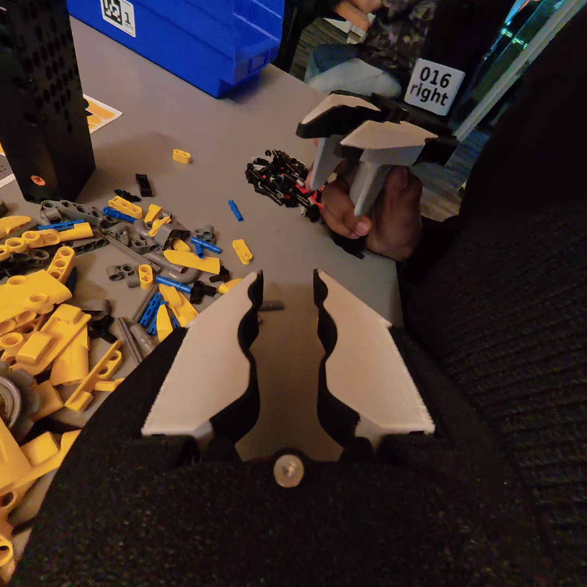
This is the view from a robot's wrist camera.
the spot at pixel (503, 66) camera range	140.8 in
the spot at pixel (207, 376) distance from lens	2.9 in
the spot at pixel (11, 500) depth estimate	4.0 in
farther one between the spot at pixel (141, 282) and the spot at pixel (389, 205)	the spot at pixel (389, 205)
how much farther the spot at pixel (579, 46) is than the spot at pixel (402, 362)	3.6 in
Euclidean the spot at pixel (389, 205)–the spot at pixel (503, 66)	201.9 in
